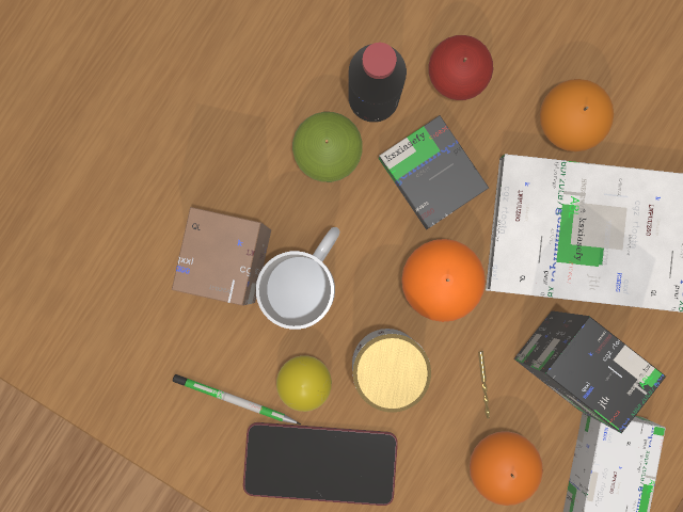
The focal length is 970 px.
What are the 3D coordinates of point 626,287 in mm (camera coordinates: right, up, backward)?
(291, -32, -986)

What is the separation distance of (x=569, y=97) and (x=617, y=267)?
7.07 inches

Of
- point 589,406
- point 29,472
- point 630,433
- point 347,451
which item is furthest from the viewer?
point 29,472

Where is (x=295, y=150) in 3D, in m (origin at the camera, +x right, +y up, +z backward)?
(-0.047, 0.106, -0.977)

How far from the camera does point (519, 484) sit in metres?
0.947

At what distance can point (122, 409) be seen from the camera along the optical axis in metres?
1.017

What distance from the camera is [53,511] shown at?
6.031ft

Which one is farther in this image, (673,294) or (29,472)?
(29,472)

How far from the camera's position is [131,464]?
1.840 meters

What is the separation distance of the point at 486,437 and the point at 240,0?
0.525 metres

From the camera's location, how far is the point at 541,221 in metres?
0.988

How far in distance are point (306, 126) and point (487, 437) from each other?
1.192ft

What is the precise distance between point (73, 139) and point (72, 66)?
0.077 metres

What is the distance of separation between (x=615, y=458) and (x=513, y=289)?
0.191 meters

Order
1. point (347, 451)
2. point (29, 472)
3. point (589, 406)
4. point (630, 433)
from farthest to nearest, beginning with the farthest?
point (29, 472)
point (347, 451)
point (630, 433)
point (589, 406)

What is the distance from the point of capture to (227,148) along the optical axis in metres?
1.024

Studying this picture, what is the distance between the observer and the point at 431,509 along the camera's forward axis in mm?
1013

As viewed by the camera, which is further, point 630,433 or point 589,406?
point 630,433

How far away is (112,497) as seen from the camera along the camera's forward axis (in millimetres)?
1838

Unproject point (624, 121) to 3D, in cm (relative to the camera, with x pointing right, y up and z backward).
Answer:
(30.0, 14.3, -102.3)

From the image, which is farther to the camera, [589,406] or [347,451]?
[347,451]

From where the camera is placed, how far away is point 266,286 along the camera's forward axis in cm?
100.3

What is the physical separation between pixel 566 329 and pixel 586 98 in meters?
0.233
